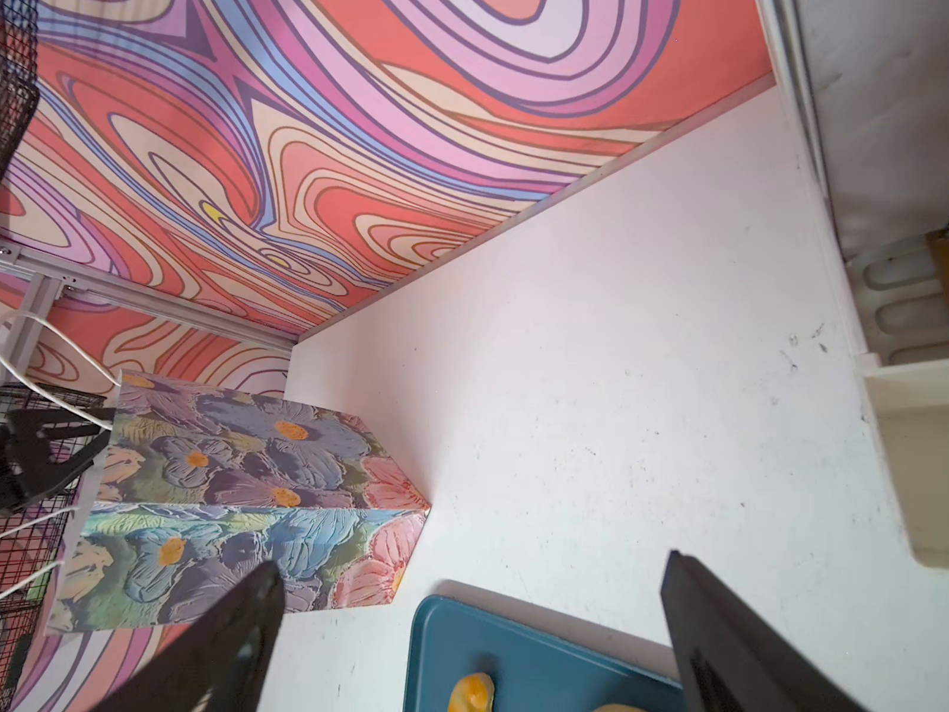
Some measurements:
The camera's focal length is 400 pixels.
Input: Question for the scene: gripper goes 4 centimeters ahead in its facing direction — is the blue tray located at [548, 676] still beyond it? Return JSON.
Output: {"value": true}
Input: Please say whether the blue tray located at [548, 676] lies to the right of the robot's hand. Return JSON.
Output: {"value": true}
